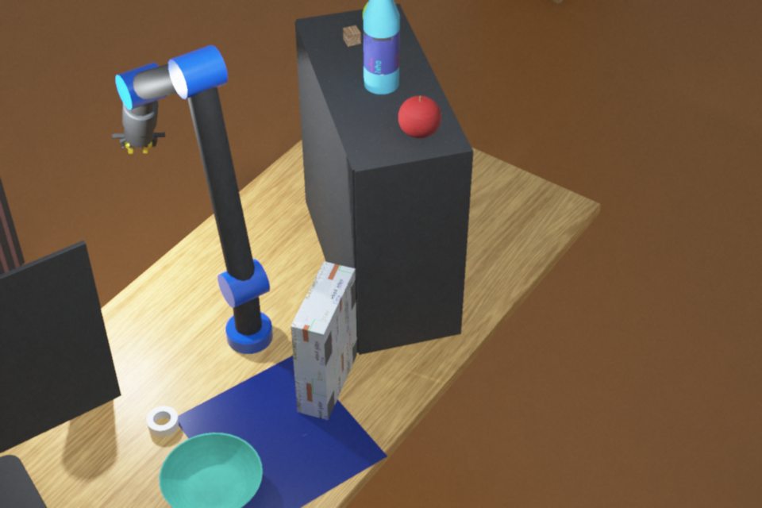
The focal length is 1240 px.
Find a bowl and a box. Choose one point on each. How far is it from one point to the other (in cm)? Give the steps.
Bowl: at (210, 472), depth ≈ 209.3 cm
Box: at (325, 340), depth ≈ 203.3 cm
Difference in the image plane ≈ 30.1 cm
Depth difference = 209.3 - 203.3 = 6.0 cm
Straight-line distance = sqrt(difference in the image plane^2 + depth difference^2) = sqrt(30.1^2 + 6.0^2) = 30.7 cm
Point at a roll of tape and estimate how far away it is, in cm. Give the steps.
Location: (165, 428)
Edges: (147, 421), (178, 421)
Apparent span = 178 - 147 = 31 px
Physical span ≈ 5.4 cm
Depth = focal length * physical span / apparent span = 1240 * 5.4 / 31 = 216.0 cm
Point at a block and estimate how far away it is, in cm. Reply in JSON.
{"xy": [352, 36], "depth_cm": 219.9}
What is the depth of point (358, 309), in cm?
219.8
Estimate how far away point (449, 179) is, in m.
2.04
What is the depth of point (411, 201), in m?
2.05
